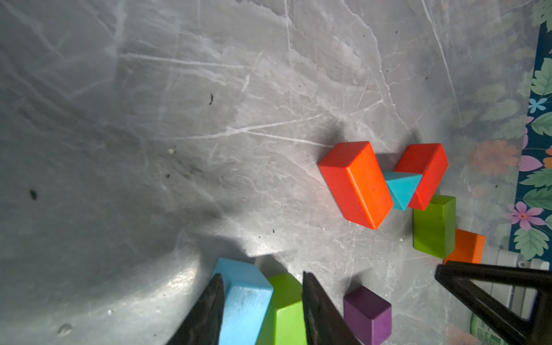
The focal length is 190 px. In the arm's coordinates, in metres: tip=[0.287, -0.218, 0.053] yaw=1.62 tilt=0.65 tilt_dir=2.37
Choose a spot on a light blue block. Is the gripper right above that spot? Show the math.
Light blue block: pixel (248, 289)
Going straight down, the gripper lands at: (240, 250)
Gap right in the picture ≈ -0.008 m (measured in the arm's xy plane; from this camera angle, the point appears right of the landing spot)
Gap up in the picture ≈ -0.005 m
Picture right, in the arm's axes = (cos(yaw), sin(yaw)) = (cos(1.62), sin(1.62)) = (-0.049, 0.999)
Picture up, in the arm's axes = (-sin(yaw), cos(yaw)) = (-0.999, -0.049)
Move = gap right × picture right + gap up × picture up = -0.008 × (-0.049, 0.999) + (-0.005) × (-0.999, -0.049) = (0.005, -0.008) m
New position = tip + move = (0.287, -0.218) + (0.005, -0.008) = (0.292, -0.226) m
Distance to move = √(0.005² + (-0.008)²) = 0.009 m
Lined up (within 0.02 m)? 0.009 < 0.02, so yes
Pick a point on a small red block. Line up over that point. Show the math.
Small red block: pixel (349, 167)
Going straight down, the gripper lands at: (240, 250)
Gap right in the picture ≈ 0.068 m
Gap up in the picture ≈ 0.053 m
Picture right, in the arm's axes = (cos(yaw), sin(yaw)) = (cos(1.62), sin(1.62)) = (-0.049, 0.999)
Picture up, in the arm's axes = (-sin(yaw), cos(yaw)) = (-0.999, -0.049)
Move = gap right × picture right + gap up × picture up = 0.068 × (-0.049, 0.999) + 0.053 × (-0.999, -0.049) = (-0.056, 0.065) m
New position = tip + move = (0.287, -0.218) + (-0.056, 0.065) = (0.231, -0.153) m
Distance to move = √((-0.056)² + 0.065²) = 0.086 m
Lined up to begin with (within 0.02 m)? 0.086 ≥ 0.02, so no
